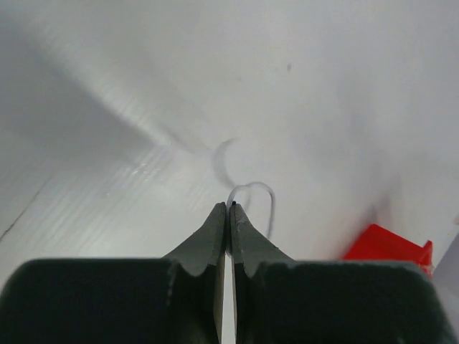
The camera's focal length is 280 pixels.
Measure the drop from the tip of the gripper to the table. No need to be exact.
7cm
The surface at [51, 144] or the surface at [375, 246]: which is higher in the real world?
the surface at [375, 246]
